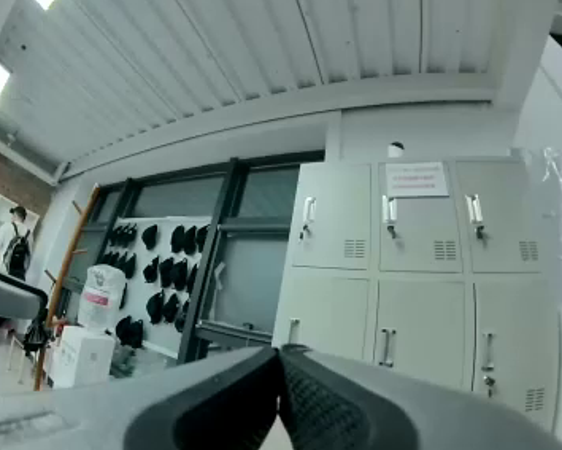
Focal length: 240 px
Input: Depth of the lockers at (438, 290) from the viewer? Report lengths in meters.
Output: about 0.632 meters
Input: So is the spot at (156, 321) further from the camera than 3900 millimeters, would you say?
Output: no
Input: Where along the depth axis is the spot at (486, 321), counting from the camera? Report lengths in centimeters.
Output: about 54.0 centimeters
